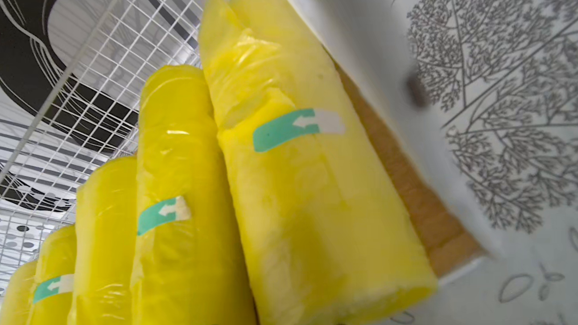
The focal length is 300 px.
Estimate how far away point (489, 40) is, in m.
0.119
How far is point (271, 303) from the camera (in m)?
0.078
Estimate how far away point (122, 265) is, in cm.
14.0
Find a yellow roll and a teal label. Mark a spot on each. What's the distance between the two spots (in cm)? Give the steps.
Yellow roll: at (336, 258), depth ≈ 7.1 cm
Teal label: at (300, 122), depth ≈ 8.8 cm
Offset in the image plane ≈ 3.3 cm
Depth offset = 8.8 - 7.1 = 1.7 cm
Total distance = √(offset in the image plane² + depth offset²) = √(3.3² + 1.7²) = 3.7 cm
